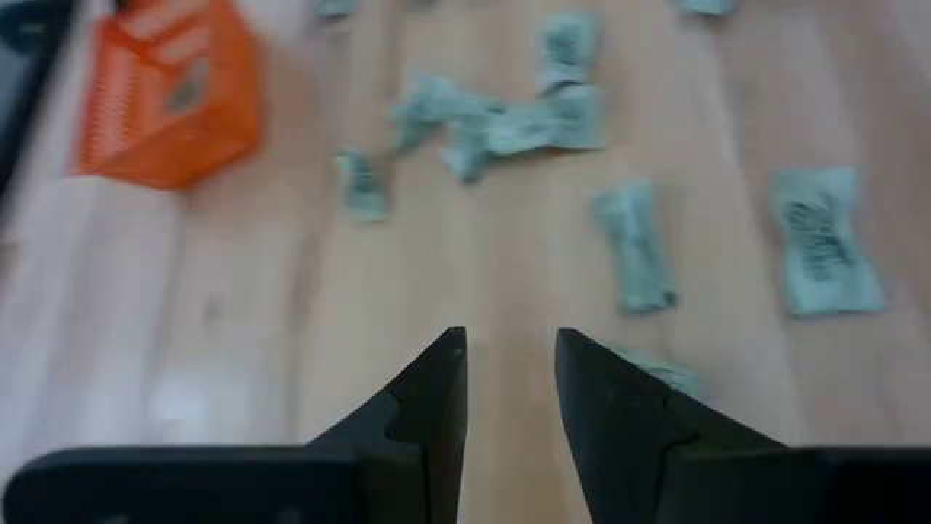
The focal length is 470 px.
**Question:** To get farther from the pale green packet seen at <829, 271>, which way should the gripper slide sideways in the camera's view, left or right?
**Answer:** left

**Question:** To move the basket seen at <153, 93> to the centre of the picture, should it be slid right or left?
**Answer:** right

